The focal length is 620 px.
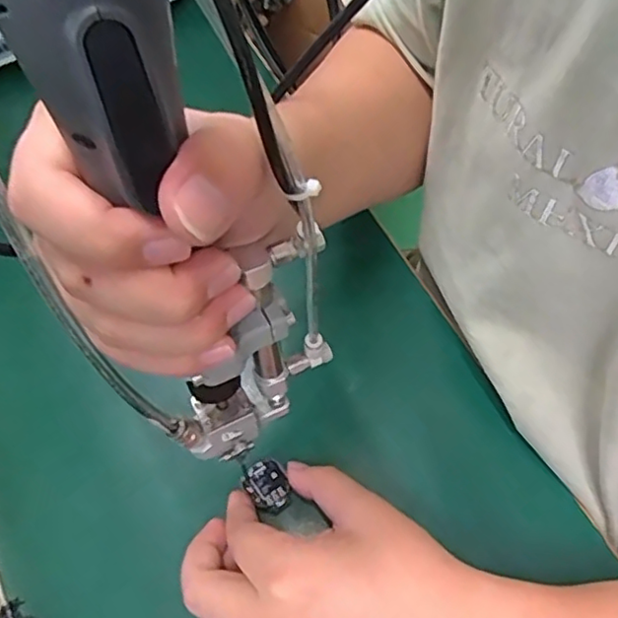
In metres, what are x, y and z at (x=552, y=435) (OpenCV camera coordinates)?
(0.139, 0.072, 0.338)

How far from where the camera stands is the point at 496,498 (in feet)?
1.117

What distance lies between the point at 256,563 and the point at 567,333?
0.191 meters

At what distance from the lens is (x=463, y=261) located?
349 millimetres

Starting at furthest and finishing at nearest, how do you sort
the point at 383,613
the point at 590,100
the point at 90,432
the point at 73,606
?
the point at 90,432 → the point at 73,606 → the point at 383,613 → the point at 590,100

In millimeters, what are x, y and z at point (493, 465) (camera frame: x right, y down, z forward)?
(109, 92, 354)

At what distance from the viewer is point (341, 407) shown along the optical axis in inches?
15.19

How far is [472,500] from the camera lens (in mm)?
343

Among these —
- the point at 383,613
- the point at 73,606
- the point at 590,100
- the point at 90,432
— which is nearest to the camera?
the point at 590,100

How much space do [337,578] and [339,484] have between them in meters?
0.063

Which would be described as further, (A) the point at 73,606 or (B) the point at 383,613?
(A) the point at 73,606

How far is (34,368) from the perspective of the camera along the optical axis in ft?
1.320

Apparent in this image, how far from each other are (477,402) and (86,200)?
0.903ft

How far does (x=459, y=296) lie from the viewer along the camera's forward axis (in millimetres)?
357

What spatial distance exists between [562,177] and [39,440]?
1.051ft

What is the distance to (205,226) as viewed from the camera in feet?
0.545

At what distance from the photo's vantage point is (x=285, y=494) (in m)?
0.352

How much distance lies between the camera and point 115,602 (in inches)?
13.50

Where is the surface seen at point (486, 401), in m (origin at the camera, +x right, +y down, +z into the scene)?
(0.112, 0.058, 0.379)

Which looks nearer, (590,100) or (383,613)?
(590,100)

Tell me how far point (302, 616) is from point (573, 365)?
0.184 metres

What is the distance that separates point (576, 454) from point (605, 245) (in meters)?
0.129
